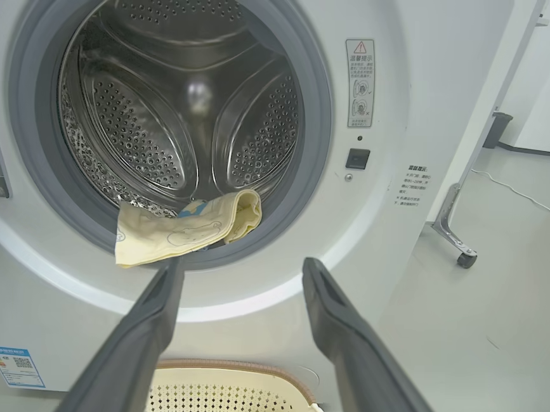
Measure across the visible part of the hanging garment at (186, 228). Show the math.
Real span ~ 18.1 cm
Edges: (116, 235), (260, 221)
Span in pixels = sqrt((260 - 116)**2 + (235 - 221)**2) = 145 px
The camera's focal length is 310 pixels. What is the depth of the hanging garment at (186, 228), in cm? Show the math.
Distance = focal length * real span / span in pixels = 310 * 18.1 / 145 = 38.7 cm
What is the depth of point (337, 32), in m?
0.282
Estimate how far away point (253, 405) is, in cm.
49.3
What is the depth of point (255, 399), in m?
0.489
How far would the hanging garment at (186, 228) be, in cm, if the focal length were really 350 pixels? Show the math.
Distance = focal length * real span / span in pixels = 350 * 18.1 / 145 = 43.7 cm
